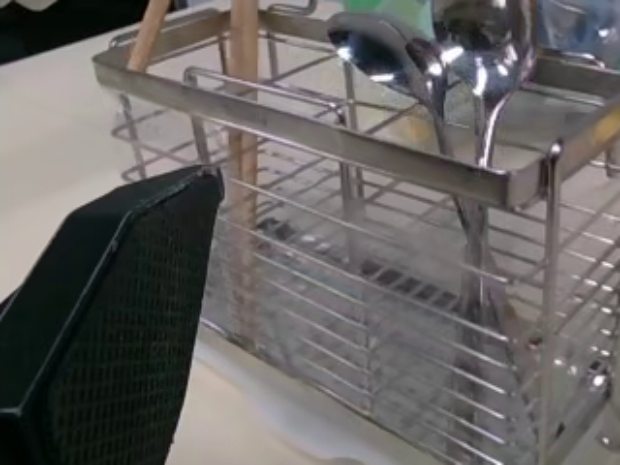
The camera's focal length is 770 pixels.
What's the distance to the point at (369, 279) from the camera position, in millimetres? 264 mm
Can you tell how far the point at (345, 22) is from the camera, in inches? 10.0 in
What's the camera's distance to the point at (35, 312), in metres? 0.068 m
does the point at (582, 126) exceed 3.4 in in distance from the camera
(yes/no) yes
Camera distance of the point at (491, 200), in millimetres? 195 mm
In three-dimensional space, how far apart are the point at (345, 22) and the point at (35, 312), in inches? 8.1 in
